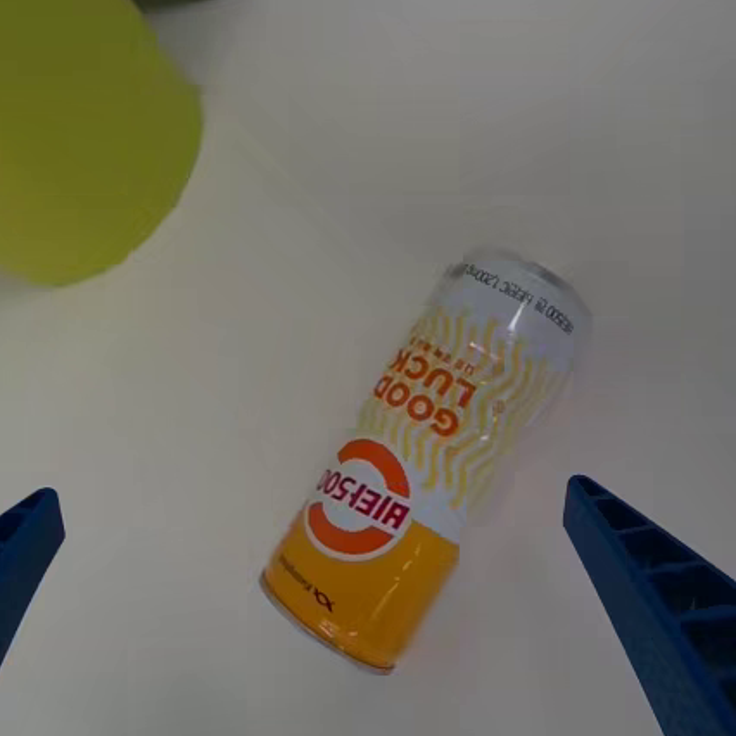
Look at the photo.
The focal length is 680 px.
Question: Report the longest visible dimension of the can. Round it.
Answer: 13 cm.

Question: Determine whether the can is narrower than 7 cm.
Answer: Yes.

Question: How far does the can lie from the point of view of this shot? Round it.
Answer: 21 cm.

